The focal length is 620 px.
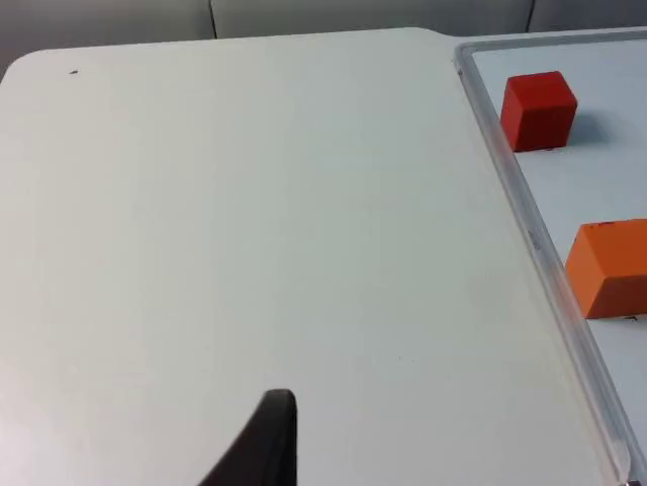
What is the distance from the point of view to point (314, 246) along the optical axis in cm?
52.3

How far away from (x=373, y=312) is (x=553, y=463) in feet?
0.526

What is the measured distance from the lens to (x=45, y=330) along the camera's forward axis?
0.472 meters

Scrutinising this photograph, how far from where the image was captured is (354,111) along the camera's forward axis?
0.641 metres

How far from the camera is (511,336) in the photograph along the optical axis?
460 millimetres

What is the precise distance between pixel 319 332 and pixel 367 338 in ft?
0.118

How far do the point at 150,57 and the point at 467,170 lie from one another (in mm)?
390

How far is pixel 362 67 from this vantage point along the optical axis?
693mm

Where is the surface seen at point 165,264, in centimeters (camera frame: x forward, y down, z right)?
(51.3, 0.9, -13.4)

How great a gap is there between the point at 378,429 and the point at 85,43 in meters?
0.642

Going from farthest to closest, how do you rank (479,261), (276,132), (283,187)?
(276,132) > (283,187) > (479,261)

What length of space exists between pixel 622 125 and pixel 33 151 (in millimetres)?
573

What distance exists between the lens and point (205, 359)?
0.454 metres

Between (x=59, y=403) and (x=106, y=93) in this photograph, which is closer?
(x=59, y=403)

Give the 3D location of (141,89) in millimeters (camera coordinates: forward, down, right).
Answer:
(676, -178, -202)

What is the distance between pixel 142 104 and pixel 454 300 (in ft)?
1.290

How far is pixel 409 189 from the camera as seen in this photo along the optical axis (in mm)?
564

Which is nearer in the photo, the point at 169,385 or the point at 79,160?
the point at 169,385

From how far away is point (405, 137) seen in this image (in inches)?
24.13

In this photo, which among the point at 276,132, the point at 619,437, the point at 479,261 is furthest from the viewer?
the point at 276,132

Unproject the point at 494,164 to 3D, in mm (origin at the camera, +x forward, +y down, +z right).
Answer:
(582, -84, 157)

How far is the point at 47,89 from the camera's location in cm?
68.0
